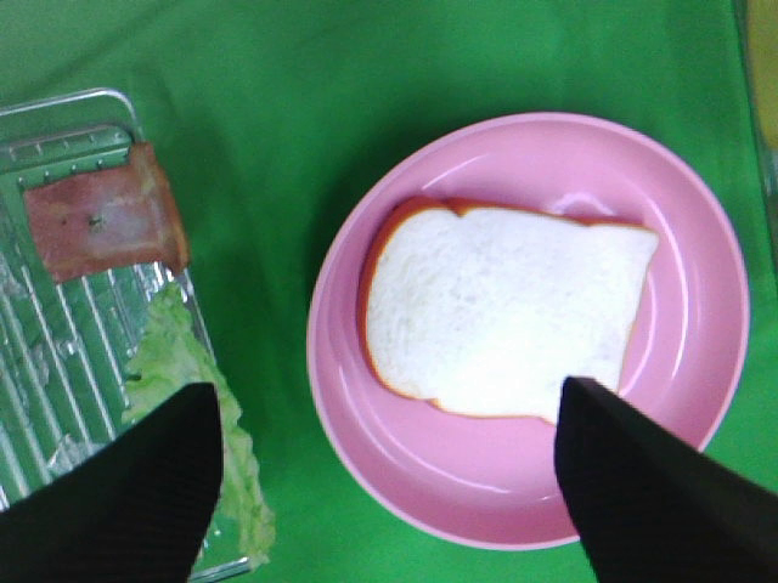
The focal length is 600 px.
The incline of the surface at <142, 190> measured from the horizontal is 20 deg.
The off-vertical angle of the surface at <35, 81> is 90 deg.
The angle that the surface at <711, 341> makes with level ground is 45 deg.
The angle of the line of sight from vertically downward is 15 deg.
